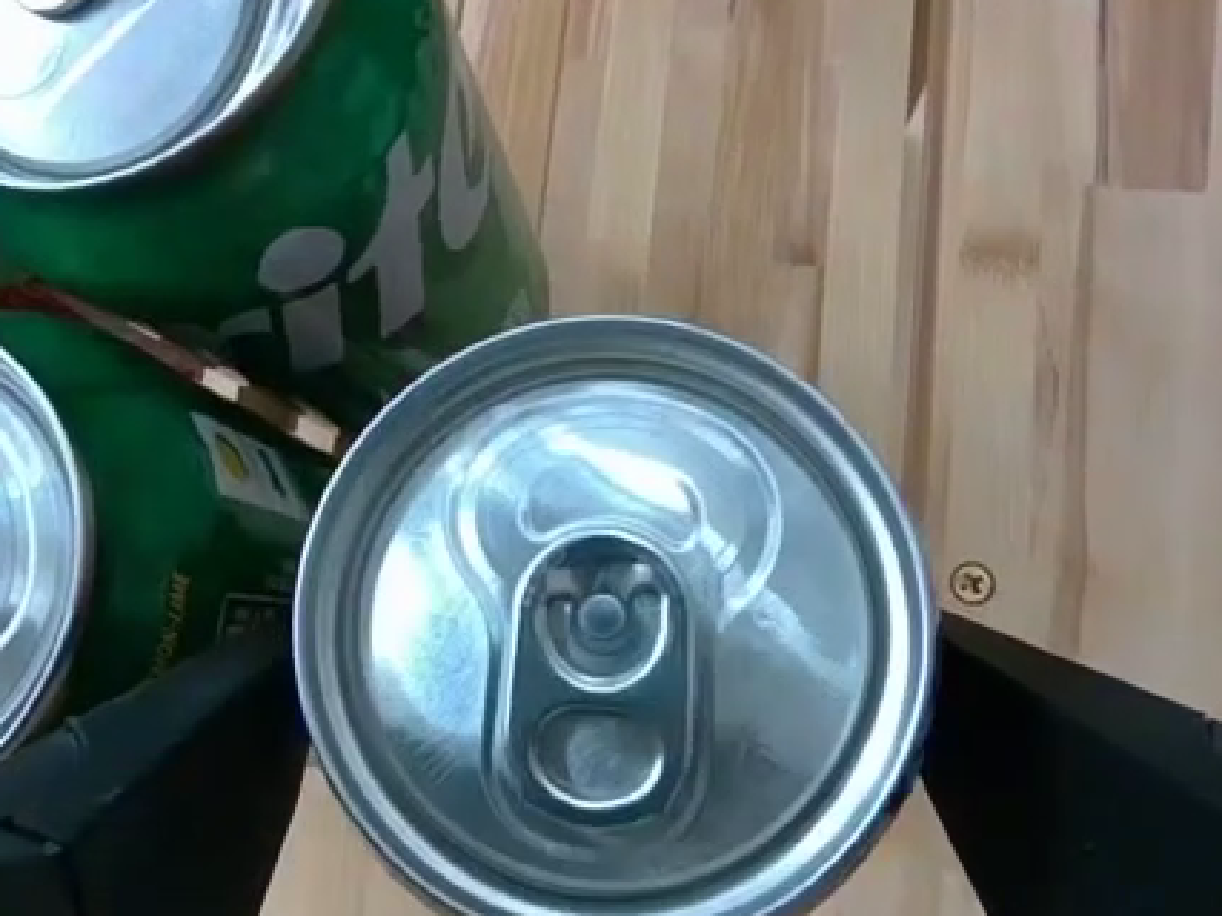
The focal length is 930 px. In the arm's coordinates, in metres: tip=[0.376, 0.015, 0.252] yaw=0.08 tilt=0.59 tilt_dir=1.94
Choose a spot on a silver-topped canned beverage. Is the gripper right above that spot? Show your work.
Silver-topped canned beverage: at (616, 602)
Where the gripper would land: (615, 654)
Offset right in the image ≈ 0.003 m
Offset up in the image ≈ 0.003 m
Image right, in the arm's axes = (cos(yaw), sin(yaw)) = (cos(0.08), sin(0.08)) = (0.997, 0.080)
Image up, in the arm's axes = (-sin(yaw), cos(yaw)) = (-0.080, 0.997)
Move = offset right × image right + offset up × image up = 0.003 × (0.997, 0.080) + 0.003 × (-0.080, 0.997) = (0.003, 0.003) m
New position = tip + move = (0.376, 0.015) + (0.003, 0.003) = (0.379, 0.018) m
Length of the move = √(0.003² + 0.003²) = 0.004 m
Lined up (within 0.02 m)? 0.004 < 0.02, so yes
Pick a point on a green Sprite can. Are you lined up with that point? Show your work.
Green Sprite can: at (210, 127)
Where the gripper would land: (615, 654)
Offset right in the image ≈ -0.035 m
Offset up in the image ≈ 0.050 m
Image right, in the arm's axes = (cos(yaw), sin(yaw)) = (cos(0.08), sin(0.08)) = (0.997, 0.080)
Image up, in the arm's axes = (-sin(yaw), cos(yaw)) = (-0.080, 0.997)
Move = offset right × image right + offset up × image up = -0.035 × (0.997, 0.080) + 0.050 × (-0.080, 0.997) = (-0.039, 0.047) m
New position = tip + move = (0.376, 0.015) + (-0.039, 0.047) = (0.337, 0.062) m
Length of the move = √((-0.039)² + 0.047²) = 0.061 m
Lined up (within 0.02 m)? 0.061 ≥ 0.02, so no
